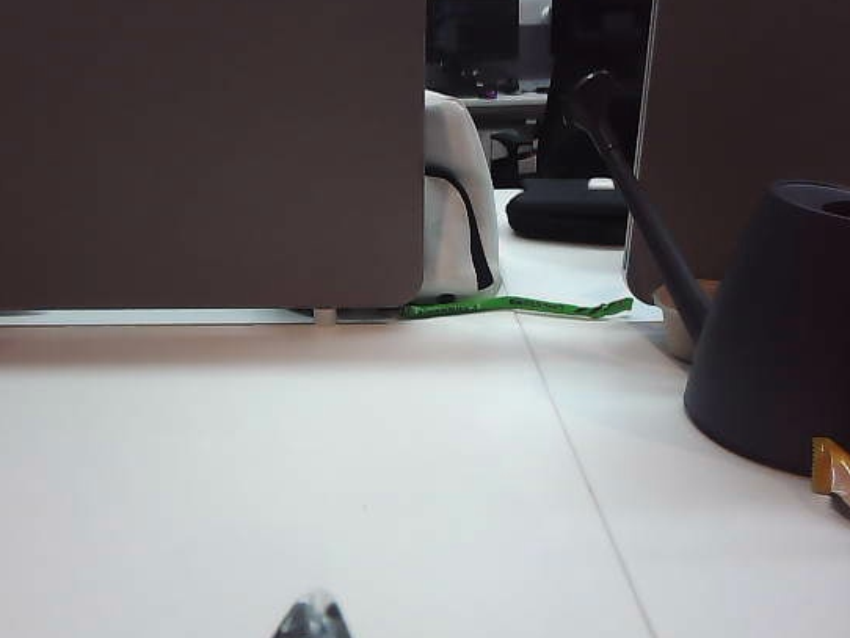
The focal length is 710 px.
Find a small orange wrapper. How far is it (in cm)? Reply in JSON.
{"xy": [842, 478], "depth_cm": 43.2}
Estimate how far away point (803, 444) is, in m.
0.462
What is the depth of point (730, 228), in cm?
67.0
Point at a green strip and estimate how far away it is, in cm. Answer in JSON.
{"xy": [471, 308], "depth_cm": 76.1}
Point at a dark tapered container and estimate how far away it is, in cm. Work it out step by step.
Location: (795, 322)
Endpoints: (779, 184), (779, 469)
Size in the image = 469 - 184 = 285 px
True size ≈ 19.0 cm
Depth = focal length × true size / size in the image = 710 × 19.0 / 285 = 47.3 cm
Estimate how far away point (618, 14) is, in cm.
247.8
